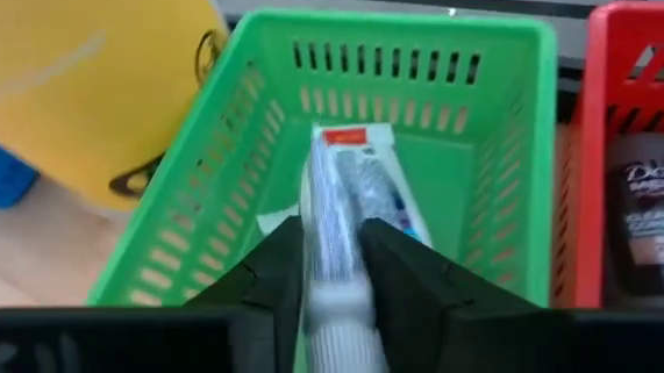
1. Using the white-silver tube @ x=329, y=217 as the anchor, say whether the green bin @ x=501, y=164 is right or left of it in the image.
right
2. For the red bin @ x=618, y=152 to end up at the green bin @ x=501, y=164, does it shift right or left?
left
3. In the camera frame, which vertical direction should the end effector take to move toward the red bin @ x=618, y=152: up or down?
up
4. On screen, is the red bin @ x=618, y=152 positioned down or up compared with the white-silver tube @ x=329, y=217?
up
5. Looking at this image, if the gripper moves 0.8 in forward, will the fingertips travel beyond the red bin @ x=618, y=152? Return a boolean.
false
